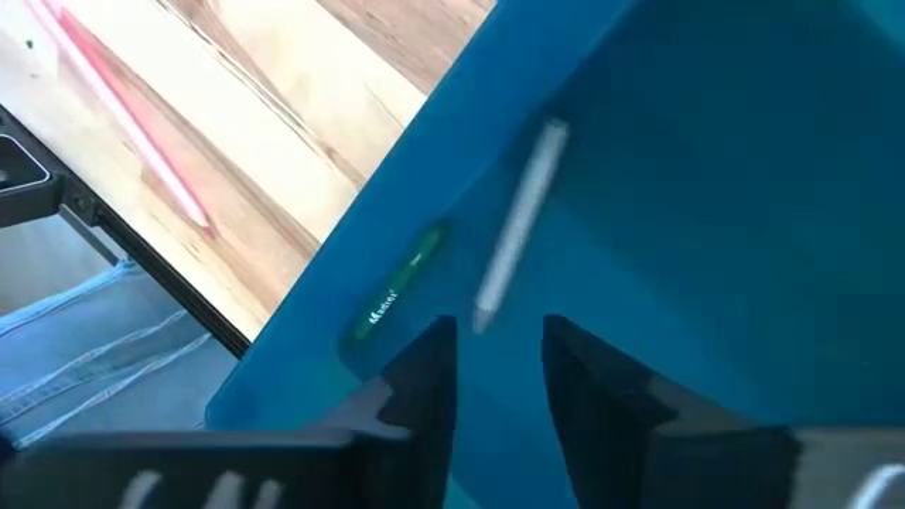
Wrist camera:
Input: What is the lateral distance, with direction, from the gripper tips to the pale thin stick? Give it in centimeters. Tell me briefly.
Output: Estimate: 1.0 centimetres to the right.
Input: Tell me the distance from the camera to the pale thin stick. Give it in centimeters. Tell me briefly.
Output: 16.5 centimetres from the camera.
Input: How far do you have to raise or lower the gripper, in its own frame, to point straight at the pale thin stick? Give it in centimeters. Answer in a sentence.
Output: The pale thin stick is 0.8 centimetres up.
